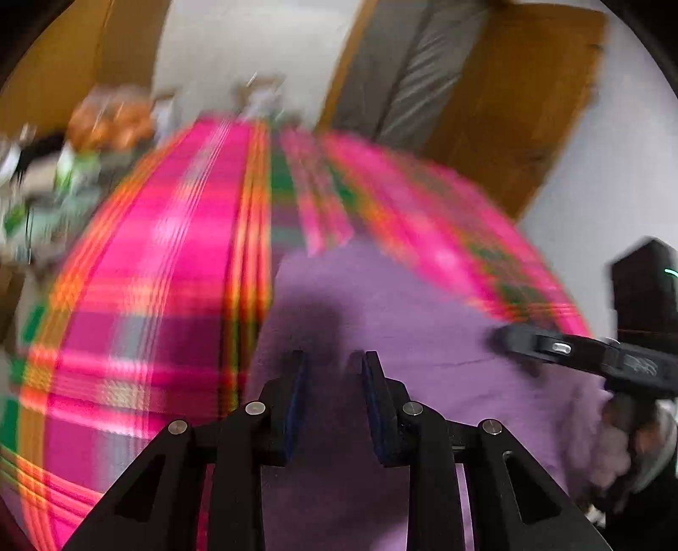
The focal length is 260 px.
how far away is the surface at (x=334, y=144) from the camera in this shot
The surface at (x=334, y=144) appears at a camera distance of 445 mm.

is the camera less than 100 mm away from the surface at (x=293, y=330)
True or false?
false

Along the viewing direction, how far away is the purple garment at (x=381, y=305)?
The camera is separated from the purple garment at (x=381, y=305) by 171 mm.

